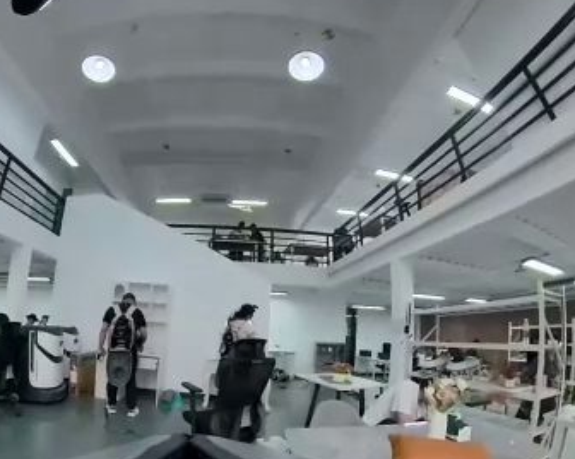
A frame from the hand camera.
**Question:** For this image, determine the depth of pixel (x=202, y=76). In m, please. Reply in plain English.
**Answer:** The distance from the camera to pixel (x=202, y=76) is 4.913 meters.

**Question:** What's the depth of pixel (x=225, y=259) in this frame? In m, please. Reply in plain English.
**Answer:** Seen from the camera, pixel (x=225, y=259) lies at a depth of 4.173 meters.

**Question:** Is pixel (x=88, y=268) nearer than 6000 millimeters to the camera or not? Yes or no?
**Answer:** yes

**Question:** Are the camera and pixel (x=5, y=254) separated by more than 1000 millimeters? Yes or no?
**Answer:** yes

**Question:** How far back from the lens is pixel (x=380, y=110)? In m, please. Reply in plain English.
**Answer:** The camera is separated from pixel (x=380, y=110) by 4.985 meters.

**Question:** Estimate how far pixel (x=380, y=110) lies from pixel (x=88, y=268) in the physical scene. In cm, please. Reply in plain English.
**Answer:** The real-world distance between pixel (x=88, y=268) and pixel (x=380, y=110) is approximately 586.0 centimeters.

